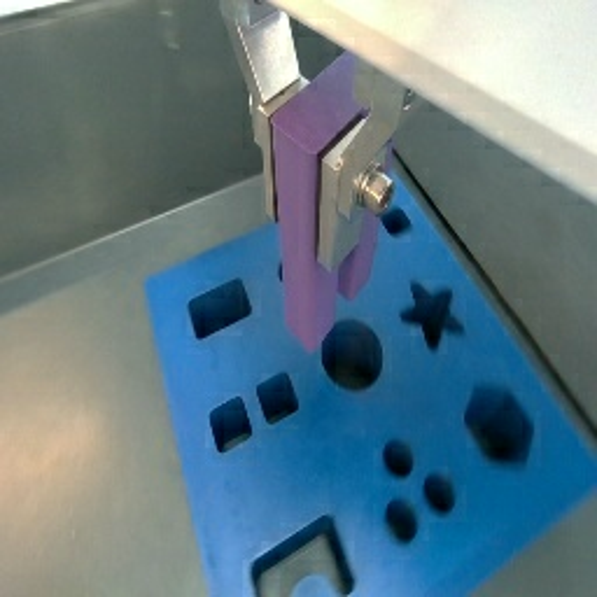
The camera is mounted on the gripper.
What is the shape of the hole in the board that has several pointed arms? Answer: The hole is shaped like a star.
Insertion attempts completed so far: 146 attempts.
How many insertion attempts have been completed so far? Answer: 146 attempts
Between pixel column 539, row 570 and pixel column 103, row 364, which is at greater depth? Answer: Pixel column 103, row 364.
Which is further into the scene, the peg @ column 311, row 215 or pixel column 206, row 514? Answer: Pixel column 206, row 514.
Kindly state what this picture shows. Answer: The picture shows a metal gripper holding a purple piece over a blue board with variously shaped holes.
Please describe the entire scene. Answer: A metal gripper holds a purple piece above a blue board lying in a grey metallic container. The board contains holes of various shapes, including round, rectangular, hexagonal and star-shaped ones. A pale surface overhangs the upper right of the view.
